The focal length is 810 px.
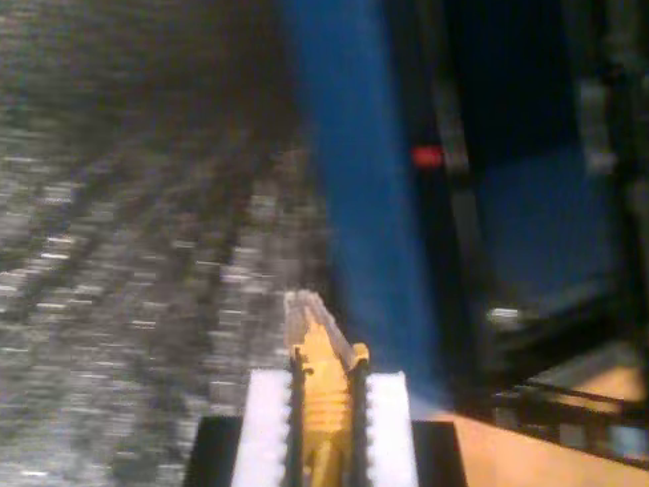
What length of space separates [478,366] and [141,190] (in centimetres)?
21.1

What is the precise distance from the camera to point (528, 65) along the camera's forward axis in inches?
17.45

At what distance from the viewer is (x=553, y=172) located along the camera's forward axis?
1.499 ft

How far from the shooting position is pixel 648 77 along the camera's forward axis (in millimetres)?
292

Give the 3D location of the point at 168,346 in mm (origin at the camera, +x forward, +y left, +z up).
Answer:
(328, 63, -41)

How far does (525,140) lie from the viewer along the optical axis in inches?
17.51

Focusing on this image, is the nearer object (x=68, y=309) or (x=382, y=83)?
(x=68, y=309)

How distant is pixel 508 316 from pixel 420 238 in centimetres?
6.4

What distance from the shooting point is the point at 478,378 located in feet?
1.435

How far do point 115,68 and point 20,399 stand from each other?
130mm

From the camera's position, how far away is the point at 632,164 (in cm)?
30.6

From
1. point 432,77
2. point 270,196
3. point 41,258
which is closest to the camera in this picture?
point 41,258

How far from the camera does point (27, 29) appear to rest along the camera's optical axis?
0.301m

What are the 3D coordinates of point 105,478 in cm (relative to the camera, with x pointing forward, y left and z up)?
(31.5, 8.3, -8.9)

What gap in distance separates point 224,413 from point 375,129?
0.229m

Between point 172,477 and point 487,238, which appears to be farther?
point 487,238

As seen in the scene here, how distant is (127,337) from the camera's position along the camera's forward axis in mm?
320
